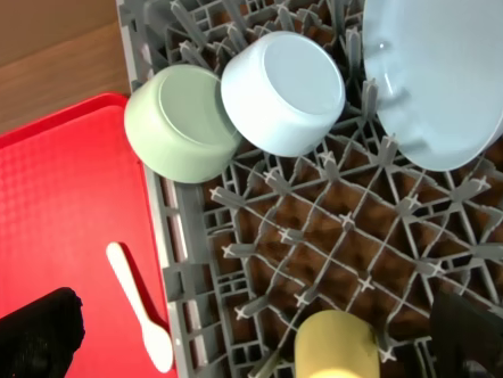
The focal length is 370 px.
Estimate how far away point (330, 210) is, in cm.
38.5
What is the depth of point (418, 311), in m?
0.340
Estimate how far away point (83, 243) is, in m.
0.465
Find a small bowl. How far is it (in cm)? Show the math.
Position in the image: (282, 88)
Opposite edges: (243, 52), (325, 134)
Size in the image = sqrt((325 - 243)**2 + (134 - 52)**2) = 116 px
Actual size ~ 10.2 cm
Depth = focal length * actual size / size in the image = 370 * 10.2 / 116 = 32.5 cm
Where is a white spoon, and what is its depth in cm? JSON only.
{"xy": [156, 337], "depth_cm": 40.2}
